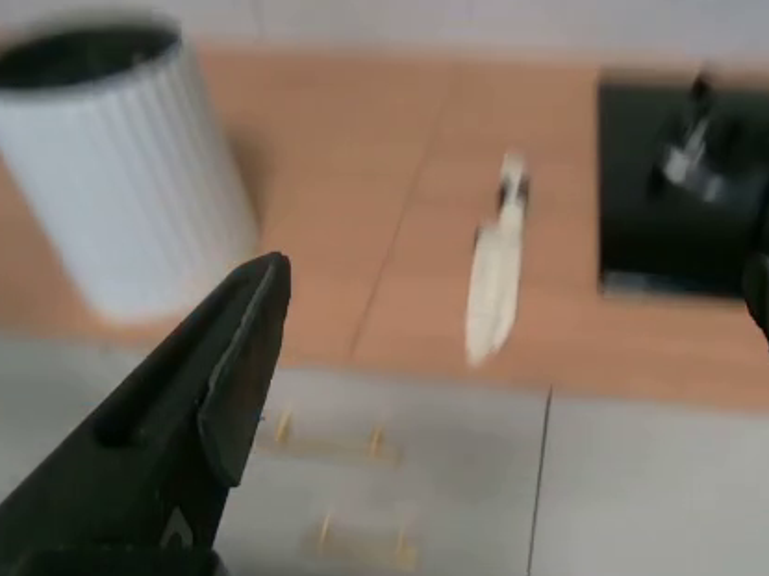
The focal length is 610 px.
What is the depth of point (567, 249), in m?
0.56
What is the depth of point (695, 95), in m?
0.75
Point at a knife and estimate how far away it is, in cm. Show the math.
Location: (501, 236)
Edges: (474, 257), (518, 262)
Apparent span = sqrt((518 - 474)^2 + (262 - 257)^2) = 44 px
Actual span: about 3.9 cm
Depth = focal length * actual span / apparent span = 610 * 3.9 / 44 = 54.1 cm
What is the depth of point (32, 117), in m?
0.38
